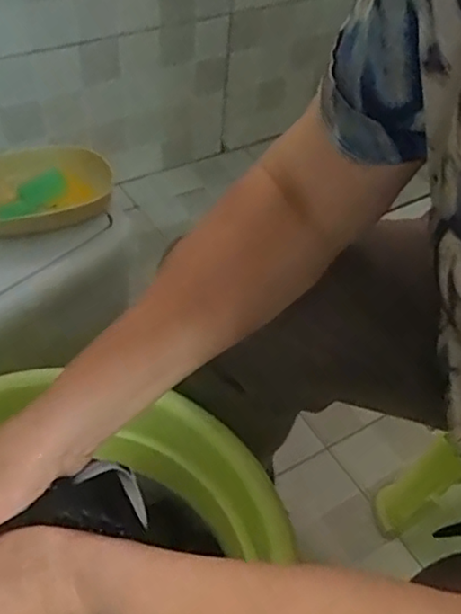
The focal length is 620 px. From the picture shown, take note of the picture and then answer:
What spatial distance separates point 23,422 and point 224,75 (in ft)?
3.294

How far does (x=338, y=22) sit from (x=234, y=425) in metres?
1.093

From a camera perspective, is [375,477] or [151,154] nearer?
[375,477]

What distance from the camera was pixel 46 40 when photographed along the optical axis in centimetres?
96.7

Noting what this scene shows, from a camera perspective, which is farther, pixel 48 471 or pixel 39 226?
pixel 39 226

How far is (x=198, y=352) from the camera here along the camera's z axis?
0.387 metres

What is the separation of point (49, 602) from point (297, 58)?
1.215 meters

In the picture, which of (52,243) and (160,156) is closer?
(52,243)

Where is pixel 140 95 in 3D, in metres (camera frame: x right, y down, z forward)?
(-0.163, -0.383, 1.116)

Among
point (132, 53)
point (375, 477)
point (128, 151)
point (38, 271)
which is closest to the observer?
point (38, 271)

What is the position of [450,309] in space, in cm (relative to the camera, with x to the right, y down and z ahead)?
(11.9, 0.1, 33.4)

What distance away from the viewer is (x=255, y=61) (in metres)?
1.240

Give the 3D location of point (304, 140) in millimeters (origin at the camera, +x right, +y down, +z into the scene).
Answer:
(45, -102, 377)

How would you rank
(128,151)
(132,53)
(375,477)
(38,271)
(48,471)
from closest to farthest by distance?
(48,471)
(38,271)
(375,477)
(132,53)
(128,151)

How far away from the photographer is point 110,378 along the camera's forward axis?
365 mm

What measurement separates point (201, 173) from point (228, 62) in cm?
22.0

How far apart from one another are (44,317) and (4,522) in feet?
0.875

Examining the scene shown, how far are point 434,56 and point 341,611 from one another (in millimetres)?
249

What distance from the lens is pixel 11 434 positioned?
347 mm

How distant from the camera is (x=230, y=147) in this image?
1313 mm

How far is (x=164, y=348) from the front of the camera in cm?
37.2

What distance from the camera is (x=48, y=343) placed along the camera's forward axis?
59.6 centimetres

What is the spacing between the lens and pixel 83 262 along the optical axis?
600 millimetres
